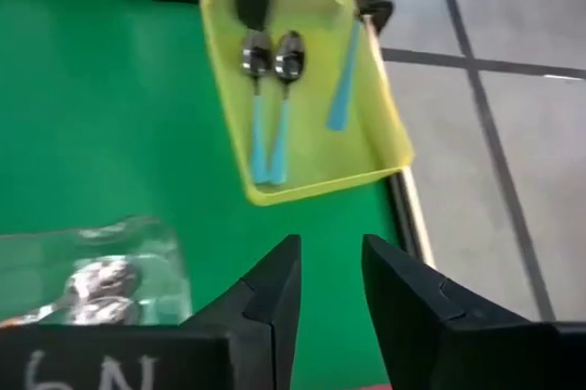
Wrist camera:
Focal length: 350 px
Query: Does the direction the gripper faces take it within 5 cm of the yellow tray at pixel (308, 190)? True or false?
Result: False.
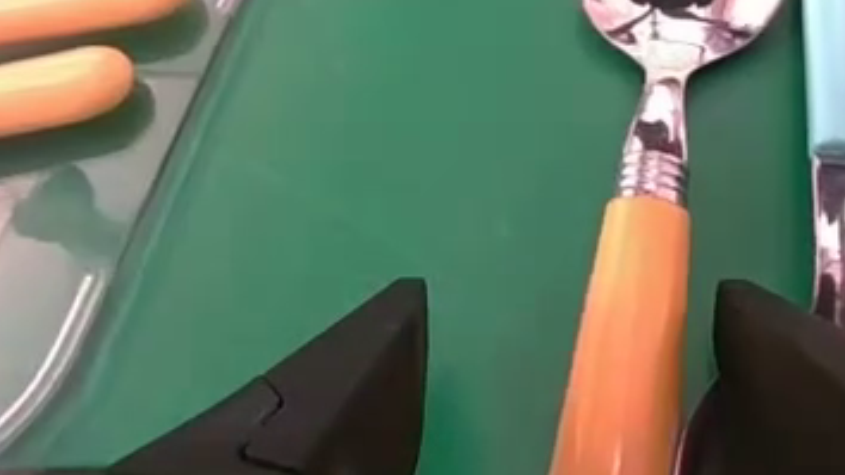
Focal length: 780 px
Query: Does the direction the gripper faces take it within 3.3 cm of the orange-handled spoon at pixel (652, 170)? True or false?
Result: True.
